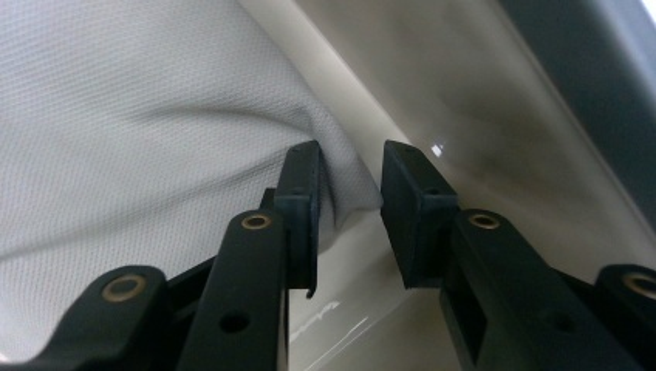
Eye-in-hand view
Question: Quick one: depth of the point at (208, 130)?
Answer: 0.116 metres

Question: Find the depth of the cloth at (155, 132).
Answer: 0.112 metres

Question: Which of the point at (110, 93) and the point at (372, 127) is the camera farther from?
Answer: The point at (372, 127)

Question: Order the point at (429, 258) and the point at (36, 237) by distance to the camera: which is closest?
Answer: The point at (429, 258)

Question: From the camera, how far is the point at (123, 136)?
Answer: 0.109 metres

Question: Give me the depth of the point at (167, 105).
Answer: 0.110 metres

